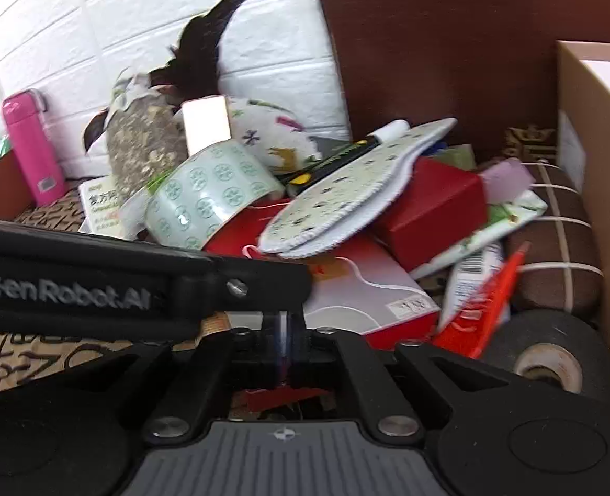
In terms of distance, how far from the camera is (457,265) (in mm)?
242

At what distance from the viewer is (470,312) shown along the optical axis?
203 mm

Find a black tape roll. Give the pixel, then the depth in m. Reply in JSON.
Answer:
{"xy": [546, 357], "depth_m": 0.166}

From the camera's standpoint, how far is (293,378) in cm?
9.7

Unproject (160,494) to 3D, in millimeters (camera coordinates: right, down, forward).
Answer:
(-19, 34, 43)

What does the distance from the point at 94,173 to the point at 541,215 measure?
2.088 feet

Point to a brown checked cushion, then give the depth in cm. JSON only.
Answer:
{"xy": [556, 236], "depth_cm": 20.4}

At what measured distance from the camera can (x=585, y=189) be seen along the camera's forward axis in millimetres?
223

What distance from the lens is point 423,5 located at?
10.93 inches

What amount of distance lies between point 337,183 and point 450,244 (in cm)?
8.6

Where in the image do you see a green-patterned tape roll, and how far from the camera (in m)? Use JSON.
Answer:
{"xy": [211, 194], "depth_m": 0.228}

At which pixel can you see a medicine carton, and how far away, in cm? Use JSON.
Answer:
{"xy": [101, 205], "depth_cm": 28.2}

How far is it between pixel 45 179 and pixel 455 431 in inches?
26.99

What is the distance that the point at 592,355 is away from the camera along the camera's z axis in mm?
156

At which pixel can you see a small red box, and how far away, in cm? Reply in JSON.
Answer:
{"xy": [431, 205], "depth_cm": 21.7}

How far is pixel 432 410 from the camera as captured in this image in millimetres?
70

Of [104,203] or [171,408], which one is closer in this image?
[171,408]

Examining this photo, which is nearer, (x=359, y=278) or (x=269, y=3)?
(x=359, y=278)

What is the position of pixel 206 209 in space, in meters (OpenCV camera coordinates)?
(-0.058, -0.023, 0.227)

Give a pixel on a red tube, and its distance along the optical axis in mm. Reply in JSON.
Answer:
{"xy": [483, 310], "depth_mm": 192}

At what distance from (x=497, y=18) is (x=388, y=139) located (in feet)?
0.494

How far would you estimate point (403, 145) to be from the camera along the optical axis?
290 mm

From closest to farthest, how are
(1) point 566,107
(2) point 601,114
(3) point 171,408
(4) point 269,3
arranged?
(3) point 171,408, (2) point 601,114, (1) point 566,107, (4) point 269,3
